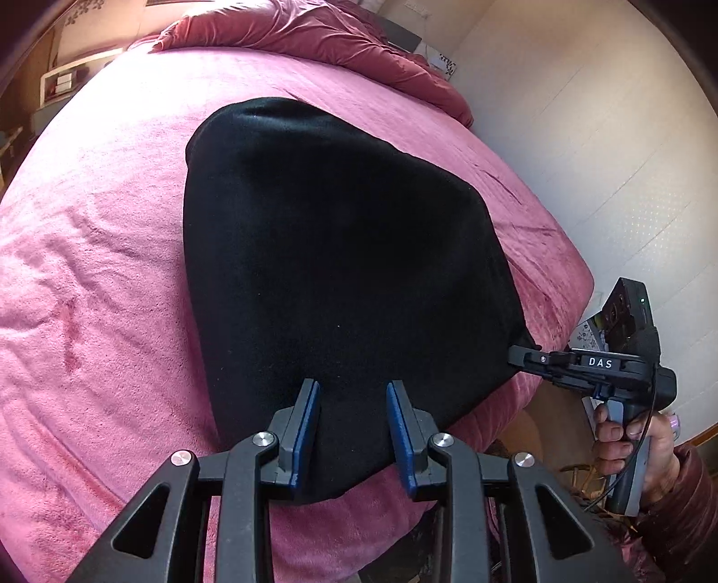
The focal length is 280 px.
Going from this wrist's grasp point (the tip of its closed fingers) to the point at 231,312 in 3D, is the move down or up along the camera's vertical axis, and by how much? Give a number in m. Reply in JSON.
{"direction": "up", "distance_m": 0.035}

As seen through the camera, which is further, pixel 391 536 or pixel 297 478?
pixel 391 536

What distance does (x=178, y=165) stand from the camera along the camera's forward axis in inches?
7.64

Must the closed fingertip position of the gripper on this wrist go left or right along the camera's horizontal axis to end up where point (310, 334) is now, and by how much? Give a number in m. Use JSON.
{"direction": "left", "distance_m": 0.022}

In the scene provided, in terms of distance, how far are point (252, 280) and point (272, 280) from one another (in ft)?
0.036

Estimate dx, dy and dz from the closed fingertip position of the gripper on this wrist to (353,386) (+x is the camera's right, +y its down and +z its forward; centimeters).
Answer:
(0.1, 0.6, 1.7)

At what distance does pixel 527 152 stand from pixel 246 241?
2.131 metres

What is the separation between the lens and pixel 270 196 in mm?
143

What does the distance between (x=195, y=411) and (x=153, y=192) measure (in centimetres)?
17.8

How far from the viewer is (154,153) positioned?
0.191m

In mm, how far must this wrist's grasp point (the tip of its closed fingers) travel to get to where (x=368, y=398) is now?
23

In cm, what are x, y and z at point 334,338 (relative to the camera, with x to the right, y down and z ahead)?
(-1.0, 1.4, 15.1)

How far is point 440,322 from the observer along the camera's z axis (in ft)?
0.639

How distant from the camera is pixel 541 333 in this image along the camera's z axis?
348mm

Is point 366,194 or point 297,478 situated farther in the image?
point 366,194

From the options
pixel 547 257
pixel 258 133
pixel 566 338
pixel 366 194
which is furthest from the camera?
pixel 547 257

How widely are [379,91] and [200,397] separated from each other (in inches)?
40.16

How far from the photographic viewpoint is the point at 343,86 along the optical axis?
22.49 inches

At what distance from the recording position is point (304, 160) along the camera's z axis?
0.151m

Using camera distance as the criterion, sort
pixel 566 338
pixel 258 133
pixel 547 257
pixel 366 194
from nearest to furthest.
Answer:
1. pixel 258 133
2. pixel 366 194
3. pixel 566 338
4. pixel 547 257

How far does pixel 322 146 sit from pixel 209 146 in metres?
0.073

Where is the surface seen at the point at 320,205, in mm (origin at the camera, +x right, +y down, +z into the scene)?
(-20, -66, 159)

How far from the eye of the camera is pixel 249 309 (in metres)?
0.128

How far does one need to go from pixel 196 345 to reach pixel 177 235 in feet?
0.283

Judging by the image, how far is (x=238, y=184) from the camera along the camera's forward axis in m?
0.134

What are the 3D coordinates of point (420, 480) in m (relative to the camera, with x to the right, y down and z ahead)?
(0.019, 0.048, 0.067)

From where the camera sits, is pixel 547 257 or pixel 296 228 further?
pixel 547 257
